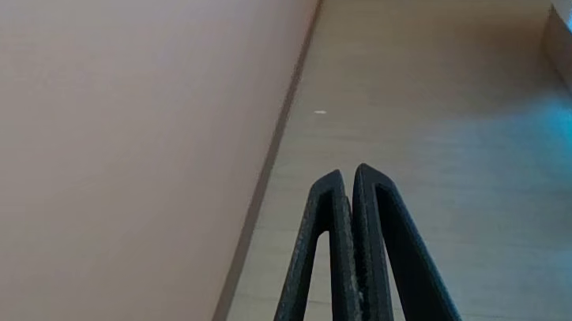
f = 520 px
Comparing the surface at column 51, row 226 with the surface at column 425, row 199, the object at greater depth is the surface at column 425, row 199.
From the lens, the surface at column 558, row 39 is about 1.70 metres away.
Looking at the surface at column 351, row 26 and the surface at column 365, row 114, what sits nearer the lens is the surface at column 365, row 114.
